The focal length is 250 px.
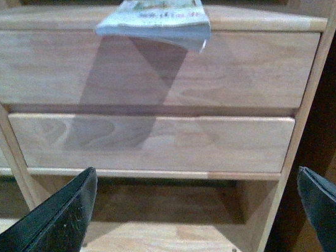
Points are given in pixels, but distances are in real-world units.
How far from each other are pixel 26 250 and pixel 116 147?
45.0cm

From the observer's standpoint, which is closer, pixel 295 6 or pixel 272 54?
pixel 272 54

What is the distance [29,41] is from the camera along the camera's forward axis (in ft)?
1.321

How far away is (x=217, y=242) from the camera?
0.774 m

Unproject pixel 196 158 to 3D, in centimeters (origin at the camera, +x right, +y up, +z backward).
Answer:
(6.0, -6.6, -51.0)

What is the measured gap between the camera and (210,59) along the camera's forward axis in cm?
39.6

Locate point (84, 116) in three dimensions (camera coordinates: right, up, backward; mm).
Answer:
(-157, 19, -468)

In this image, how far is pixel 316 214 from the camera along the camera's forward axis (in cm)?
8.8

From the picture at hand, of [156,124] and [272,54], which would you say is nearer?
[272,54]

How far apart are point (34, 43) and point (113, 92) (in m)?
0.147

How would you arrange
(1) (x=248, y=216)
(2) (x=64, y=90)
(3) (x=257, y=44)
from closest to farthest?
1. (3) (x=257, y=44)
2. (2) (x=64, y=90)
3. (1) (x=248, y=216)

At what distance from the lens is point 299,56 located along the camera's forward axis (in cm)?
38.6

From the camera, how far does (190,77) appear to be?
41.3 centimetres

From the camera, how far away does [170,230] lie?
2.684 ft

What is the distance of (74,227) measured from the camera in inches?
3.30

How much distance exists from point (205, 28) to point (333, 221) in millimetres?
279

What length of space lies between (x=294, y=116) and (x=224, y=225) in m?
0.515

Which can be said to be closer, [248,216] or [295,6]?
[295,6]

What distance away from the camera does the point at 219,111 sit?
0.447 metres

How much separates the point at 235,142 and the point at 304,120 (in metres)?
0.132

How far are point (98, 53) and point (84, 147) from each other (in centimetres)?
20.4

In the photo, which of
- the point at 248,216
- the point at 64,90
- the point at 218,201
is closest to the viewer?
the point at 64,90

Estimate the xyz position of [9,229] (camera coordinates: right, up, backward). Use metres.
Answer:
(-0.042, -0.027, -0.067)
